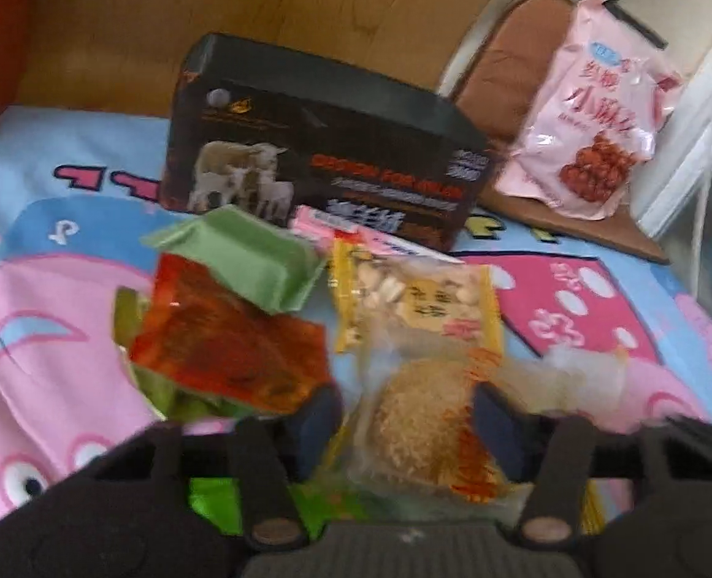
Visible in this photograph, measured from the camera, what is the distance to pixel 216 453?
0.088 metres

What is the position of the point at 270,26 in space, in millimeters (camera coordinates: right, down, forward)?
(-78, -220, 335)

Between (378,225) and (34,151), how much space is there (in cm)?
23.6

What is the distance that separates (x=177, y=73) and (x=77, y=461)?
1.058ft

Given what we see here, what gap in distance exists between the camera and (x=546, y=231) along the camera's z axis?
40.1cm

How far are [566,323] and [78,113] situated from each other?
1.301 ft

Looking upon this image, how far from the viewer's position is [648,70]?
0.371 meters

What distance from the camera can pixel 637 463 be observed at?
0.076 m

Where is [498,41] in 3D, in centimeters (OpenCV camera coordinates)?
(13.5, -24.7, 38.8)

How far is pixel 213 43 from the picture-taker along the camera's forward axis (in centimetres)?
25.5

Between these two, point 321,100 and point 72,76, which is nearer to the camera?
point 321,100

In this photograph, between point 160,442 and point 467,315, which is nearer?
point 160,442

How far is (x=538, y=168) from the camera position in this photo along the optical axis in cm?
42.3

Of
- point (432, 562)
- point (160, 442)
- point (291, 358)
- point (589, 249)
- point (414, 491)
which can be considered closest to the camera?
point (432, 562)

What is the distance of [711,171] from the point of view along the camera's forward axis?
519 mm

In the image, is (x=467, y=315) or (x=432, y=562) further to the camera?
(x=467, y=315)

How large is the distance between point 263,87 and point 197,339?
0.130m

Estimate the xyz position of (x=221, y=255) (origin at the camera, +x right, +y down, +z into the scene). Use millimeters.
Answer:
(-58, -14, 189)

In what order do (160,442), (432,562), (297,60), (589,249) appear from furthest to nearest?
(589,249)
(297,60)
(160,442)
(432,562)

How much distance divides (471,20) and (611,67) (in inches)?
5.66

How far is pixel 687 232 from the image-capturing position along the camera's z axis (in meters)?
0.568

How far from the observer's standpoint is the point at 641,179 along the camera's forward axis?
598 mm

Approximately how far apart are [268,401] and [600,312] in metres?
0.279
